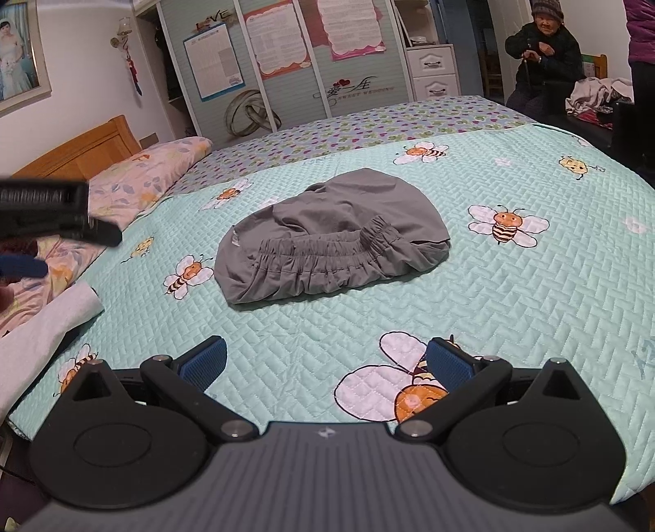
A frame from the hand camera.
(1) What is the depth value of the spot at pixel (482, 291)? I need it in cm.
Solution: around 34.4 cm
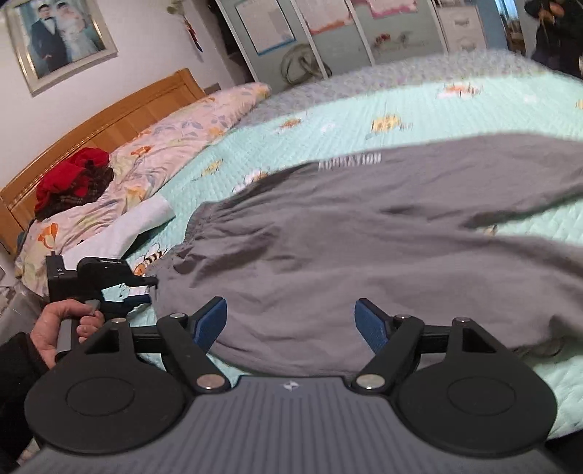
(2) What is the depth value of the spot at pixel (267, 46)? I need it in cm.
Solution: around 214.0 cm
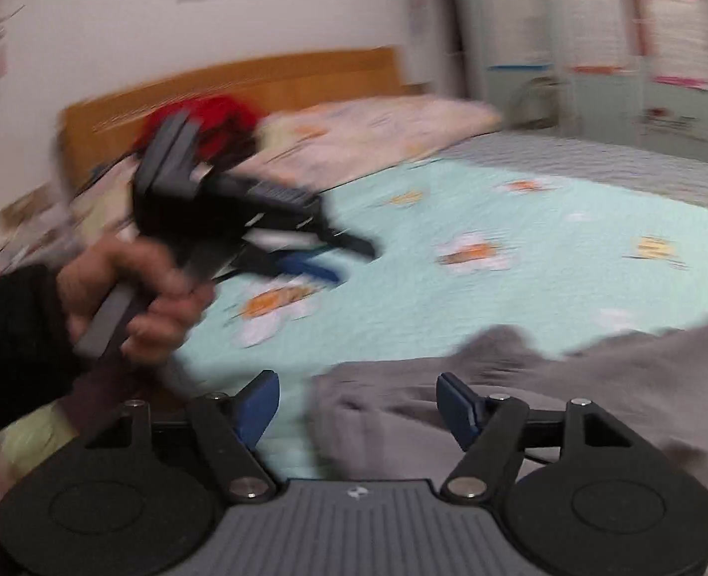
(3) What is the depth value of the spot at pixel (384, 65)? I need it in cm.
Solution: around 177.1 cm
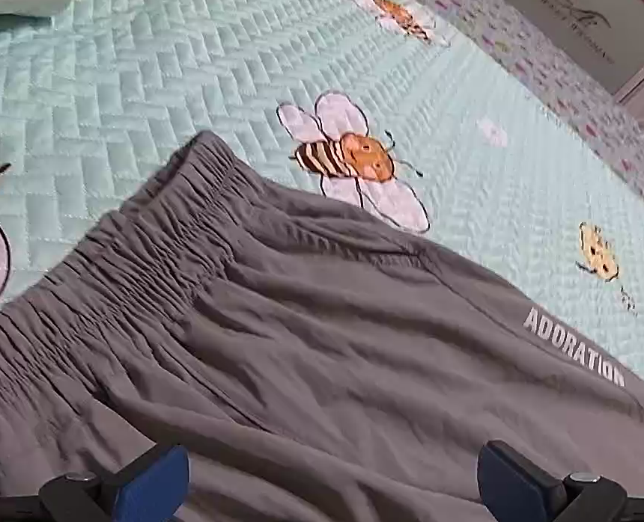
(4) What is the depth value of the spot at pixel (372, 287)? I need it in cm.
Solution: around 29.8 cm
